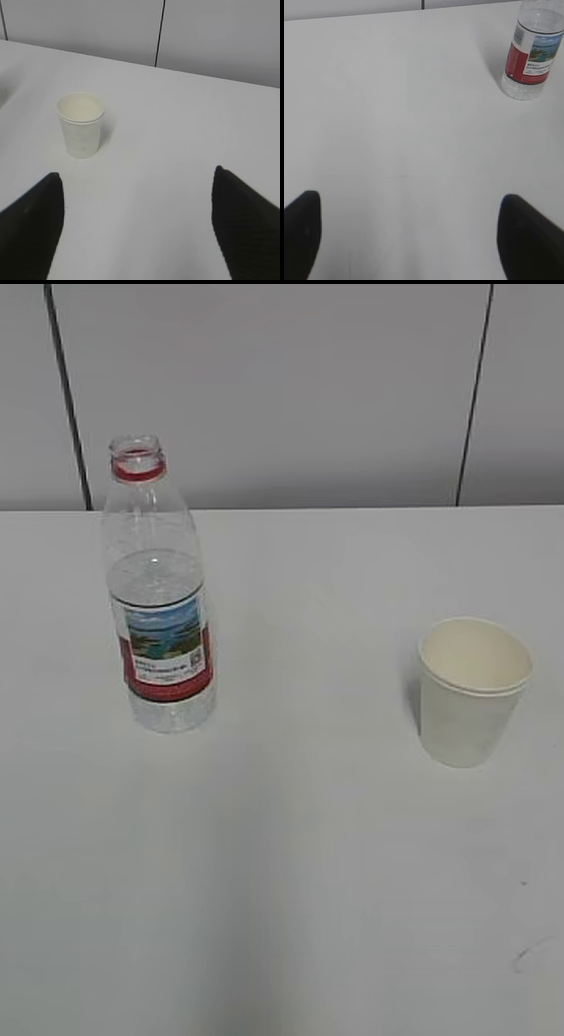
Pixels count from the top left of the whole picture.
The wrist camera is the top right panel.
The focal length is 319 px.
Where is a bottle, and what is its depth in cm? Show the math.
Location: (534, 46)
Endpoints: (515, 28), (560, 44)
Size in the image = sqrt((560 - 515)^2 + (44 - 28)^2) = 48 px
True size ≈ 6.1 cm
Depth = focal length * true size / size in the image = 319 * 6.1 / 48 = 40.5 cm
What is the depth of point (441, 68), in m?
0.56
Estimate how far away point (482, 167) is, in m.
0.41
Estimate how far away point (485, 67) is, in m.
0.56
